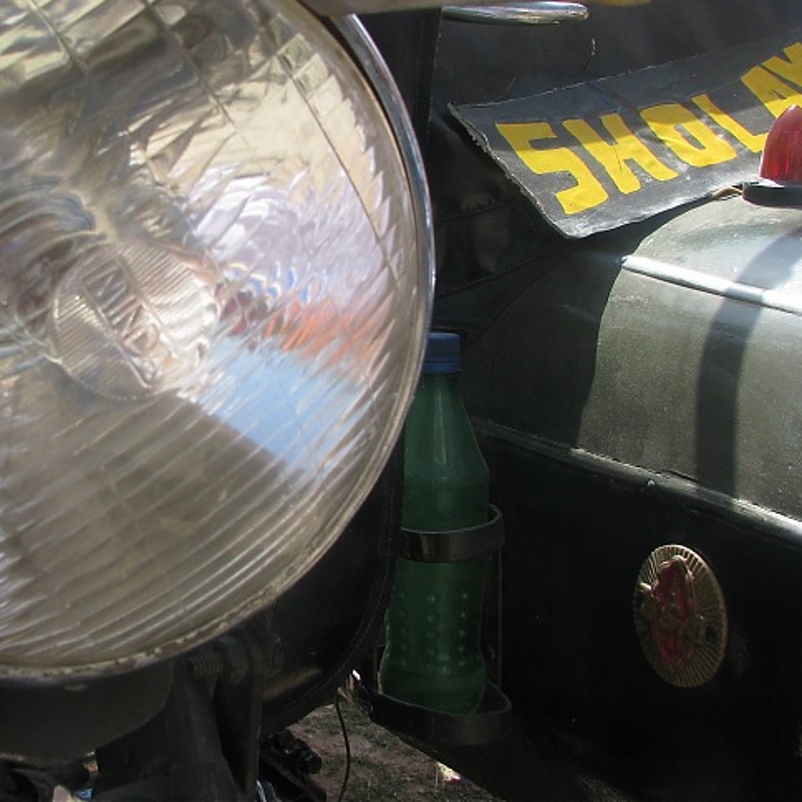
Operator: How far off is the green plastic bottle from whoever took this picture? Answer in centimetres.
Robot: 114.2 centimeters
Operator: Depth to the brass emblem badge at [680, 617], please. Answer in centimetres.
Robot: 103.7 centimeters
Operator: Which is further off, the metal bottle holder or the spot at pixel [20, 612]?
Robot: the metal bottle holder
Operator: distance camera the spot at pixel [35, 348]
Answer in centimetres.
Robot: 81.3 centimeters
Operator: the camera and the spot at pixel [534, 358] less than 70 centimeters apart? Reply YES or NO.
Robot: NO
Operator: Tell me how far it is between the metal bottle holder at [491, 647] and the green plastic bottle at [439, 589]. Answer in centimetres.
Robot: 5.5 centimeters
